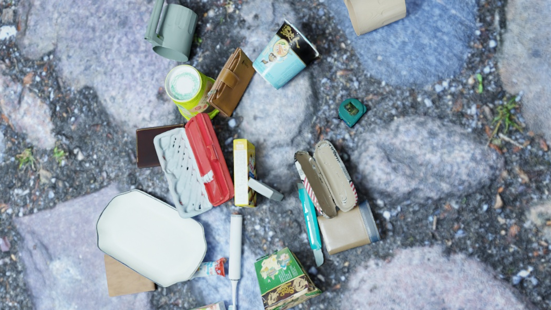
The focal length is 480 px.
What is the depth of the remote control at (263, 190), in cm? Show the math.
Edge pixels: (248, 181), (282, 199)
Physical size across the line of sight ≈ 8.1 cm
Size in the image = √((282 − 248)² + (199 − 181)²) = 38 px
Distance from the camera = focal length × physical size ÷ size in the image = 480 × 8.1 ÷ 38 = 102.3 cm
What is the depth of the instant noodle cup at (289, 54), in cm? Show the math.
Edge pixels: (304, 35), (263, 78)
Physical size across the line of sight ≈ 12.8 cm
Size in the image = √((304 − 263)² + (78 − 35)²) = 59 px
Distance from the camera = focal length × physical size ÷ size in the image = 480 × 12.8 ÷ 59 = 104.1 cm
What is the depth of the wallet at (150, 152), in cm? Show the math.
Edge pixels: (138, 167), (184, 124)
Physical size across the line of sight ≈ 14.5 cm
Size in the image = √((184 − 138)² + (167 − 124)²) = 63 px
Distance from the camera = focal length × physical size ÷ size in the image = 480 × 14.5 ÷ 63 = 110.5 cm
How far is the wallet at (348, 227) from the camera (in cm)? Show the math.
Edge pixels: (322, 237), (374, 219)
Physical size across the line of sight ≈ 11.6 cm
Size in the image = √((374 − 322)² + (237 − 219)²) = 55 px
Distance from the camera = focal length × physical size ÷ size in the image = 480 × 11.6 ÷ 55 = 101.2 cm
